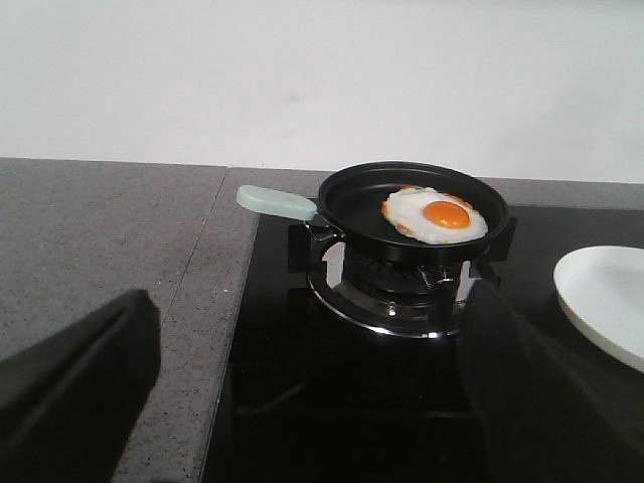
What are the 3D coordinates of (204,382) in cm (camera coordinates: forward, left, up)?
(35.7, 8.5, -11.8)

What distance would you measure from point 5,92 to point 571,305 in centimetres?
71.1

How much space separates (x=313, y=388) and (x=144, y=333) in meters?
0.275

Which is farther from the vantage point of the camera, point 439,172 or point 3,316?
point 439,172

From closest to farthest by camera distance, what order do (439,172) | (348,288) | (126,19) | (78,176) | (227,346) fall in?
(227,346), (348,288), (439,172), (126,19), (78,176)

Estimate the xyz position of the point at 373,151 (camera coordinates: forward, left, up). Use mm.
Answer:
(707, -73, 97)

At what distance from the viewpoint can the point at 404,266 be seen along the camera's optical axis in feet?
1.378

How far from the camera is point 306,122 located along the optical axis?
26.90 inches

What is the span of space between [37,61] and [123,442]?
0.680 meters

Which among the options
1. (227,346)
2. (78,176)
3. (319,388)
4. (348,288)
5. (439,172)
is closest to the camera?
(319,388)

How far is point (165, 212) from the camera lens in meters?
0.578

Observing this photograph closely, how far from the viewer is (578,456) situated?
7.2 cm

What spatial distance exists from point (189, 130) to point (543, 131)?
1.622 ft

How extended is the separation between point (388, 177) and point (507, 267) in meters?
0.154

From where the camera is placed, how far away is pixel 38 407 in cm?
6.7

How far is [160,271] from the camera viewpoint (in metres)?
0.475

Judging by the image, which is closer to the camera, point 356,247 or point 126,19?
point 356,247

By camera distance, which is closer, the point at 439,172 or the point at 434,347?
the point at 434,347

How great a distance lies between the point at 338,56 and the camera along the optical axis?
640 millimetres

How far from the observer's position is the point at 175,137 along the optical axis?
2.261 feet

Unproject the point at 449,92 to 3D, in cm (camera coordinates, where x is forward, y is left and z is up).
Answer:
(66.6, -17.0, 17.1)

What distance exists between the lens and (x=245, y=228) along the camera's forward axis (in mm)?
556

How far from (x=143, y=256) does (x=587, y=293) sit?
426 mm
